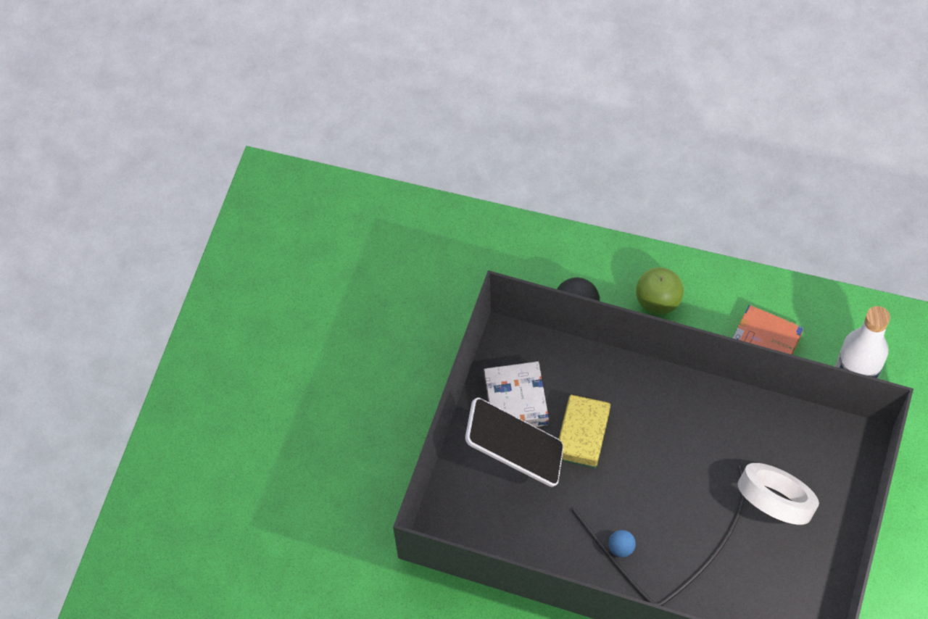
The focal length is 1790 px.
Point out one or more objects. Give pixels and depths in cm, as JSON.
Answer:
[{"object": "phone", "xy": [514, 442], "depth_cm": 241.1}, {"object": "box", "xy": [768, 330], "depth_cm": 254.9}]

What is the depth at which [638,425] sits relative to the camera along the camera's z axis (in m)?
2.511

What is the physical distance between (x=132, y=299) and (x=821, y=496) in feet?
4.689

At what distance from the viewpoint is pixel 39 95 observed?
353.6 centimetres

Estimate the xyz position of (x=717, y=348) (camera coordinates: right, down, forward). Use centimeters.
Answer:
(35.0, 5.4, 247.2)

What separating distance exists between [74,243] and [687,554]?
1.482m

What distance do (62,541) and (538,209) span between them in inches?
41.84

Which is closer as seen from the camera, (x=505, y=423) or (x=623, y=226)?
(x=505, y=423)

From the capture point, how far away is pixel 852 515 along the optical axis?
96.14 inches

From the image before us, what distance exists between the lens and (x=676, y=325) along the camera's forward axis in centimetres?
245.4

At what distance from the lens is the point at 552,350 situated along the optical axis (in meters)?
2.569

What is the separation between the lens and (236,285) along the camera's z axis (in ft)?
8.642

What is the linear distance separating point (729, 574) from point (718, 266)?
475 mm

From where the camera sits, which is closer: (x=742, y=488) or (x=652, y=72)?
(x=742, y=488)

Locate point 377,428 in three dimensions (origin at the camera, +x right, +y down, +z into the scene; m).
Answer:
(-0.122, 0.168, 2.522)

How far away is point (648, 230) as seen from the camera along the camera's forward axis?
132.30 inches

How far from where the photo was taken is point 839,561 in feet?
7.914

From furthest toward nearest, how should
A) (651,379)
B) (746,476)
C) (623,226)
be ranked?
(623,226) → (651,379) → (746,476)
